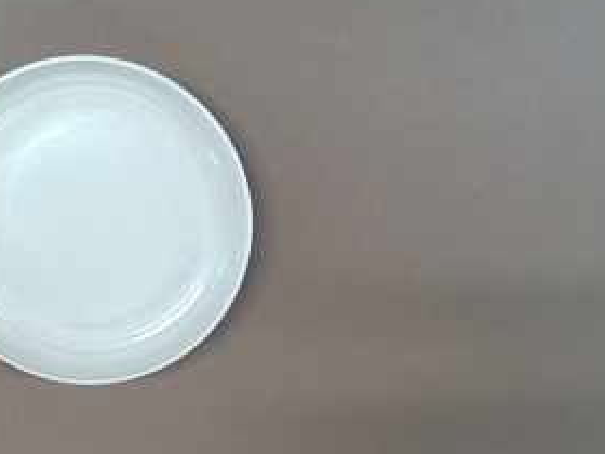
From the viewpoint of this photo, the surface at (312,165) is 0.53 m away.
Looking through the camera, the surface at (197,210) is about 0.52 m away.
Measured from the camera, the surface at (109,212) is 0.51 m away.
The surface at (405,193) and the surface at (312,165) sit about 0.06 m from each other.
The surface at (184,225) and the surface at (305,171) sit about 0.08 m from each other.
The distance from the camera to the surface at (305,171) comes out to 0.53 m.
From the viewpoint of this photo, the surface at (184,225) is 0.52 m away.
